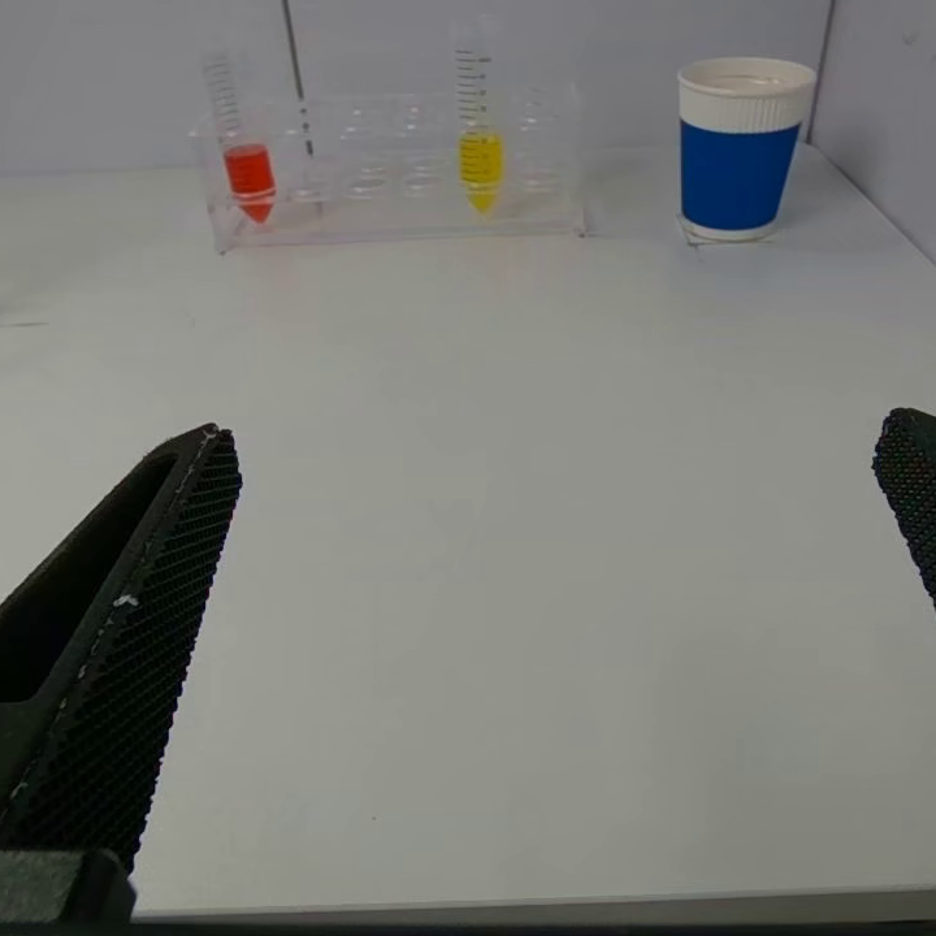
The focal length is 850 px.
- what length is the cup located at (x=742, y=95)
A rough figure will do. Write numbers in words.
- Eleven centimetres
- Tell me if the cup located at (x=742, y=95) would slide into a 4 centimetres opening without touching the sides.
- No
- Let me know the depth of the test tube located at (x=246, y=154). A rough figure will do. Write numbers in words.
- Fifty-two centimetres
